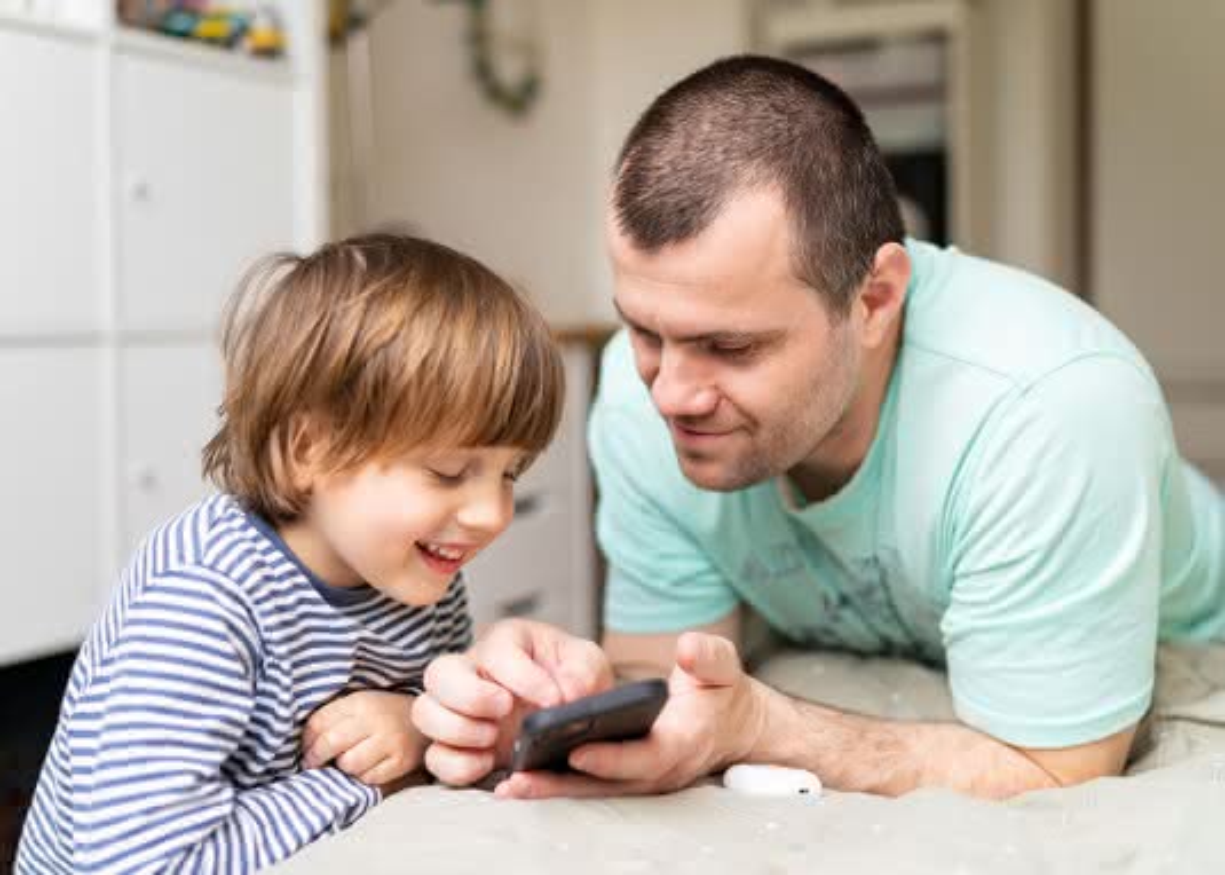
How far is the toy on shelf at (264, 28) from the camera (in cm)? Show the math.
Edges: (264, 5), (264, 57)
Physical size ~ 9.2 cm
Size in pixels = 57 - 5 = 52 px
Focal length ~ 1430 px
Depth = focal length * physical size / size in pixels = 1430 * 9.2 / 52 = 253.0 cm
